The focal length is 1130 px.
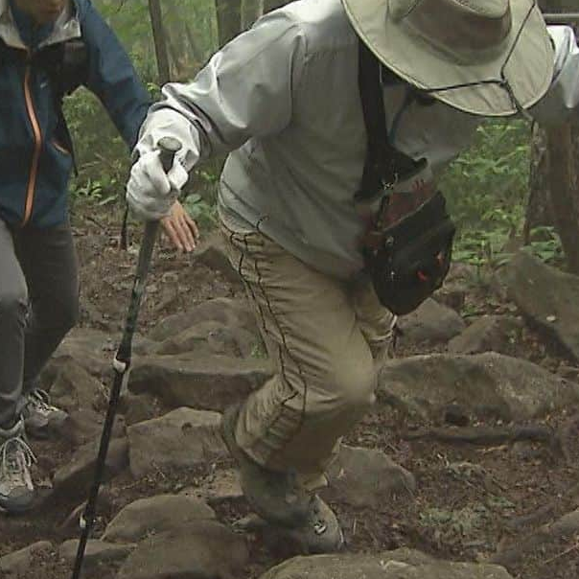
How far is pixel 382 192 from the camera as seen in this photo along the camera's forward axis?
3333mm

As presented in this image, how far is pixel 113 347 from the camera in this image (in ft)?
20.4

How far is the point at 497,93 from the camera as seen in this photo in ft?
9.81

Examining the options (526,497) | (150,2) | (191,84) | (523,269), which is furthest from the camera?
(150,2)

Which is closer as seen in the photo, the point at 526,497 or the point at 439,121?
the point at 439,121

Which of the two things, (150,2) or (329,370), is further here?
(150,2)

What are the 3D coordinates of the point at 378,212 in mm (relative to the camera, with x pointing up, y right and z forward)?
(229, 262, 3355)

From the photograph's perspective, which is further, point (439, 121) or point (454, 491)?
point (454, 491)

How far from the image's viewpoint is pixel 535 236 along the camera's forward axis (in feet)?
22.5

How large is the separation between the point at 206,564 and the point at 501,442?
1685 mm

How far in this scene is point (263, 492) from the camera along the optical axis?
3926 mm

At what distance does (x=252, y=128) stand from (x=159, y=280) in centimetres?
470

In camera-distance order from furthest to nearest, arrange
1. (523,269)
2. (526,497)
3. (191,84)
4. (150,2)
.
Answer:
(150,2)
(523,269)
(526,497)
(191,84)

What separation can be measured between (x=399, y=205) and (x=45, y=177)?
1566 millimetres

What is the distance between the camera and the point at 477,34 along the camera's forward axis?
9.73 ft

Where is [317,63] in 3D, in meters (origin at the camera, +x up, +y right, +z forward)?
(0.63, 0.08, 3.11)

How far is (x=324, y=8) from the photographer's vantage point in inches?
123

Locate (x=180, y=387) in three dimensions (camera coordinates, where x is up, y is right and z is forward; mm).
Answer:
(-458, -510, 5309)

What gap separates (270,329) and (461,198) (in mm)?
5219

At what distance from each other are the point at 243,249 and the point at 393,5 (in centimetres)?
101

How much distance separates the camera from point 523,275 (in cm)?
614

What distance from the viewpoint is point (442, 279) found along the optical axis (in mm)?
3560

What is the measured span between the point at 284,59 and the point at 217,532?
1.70 m
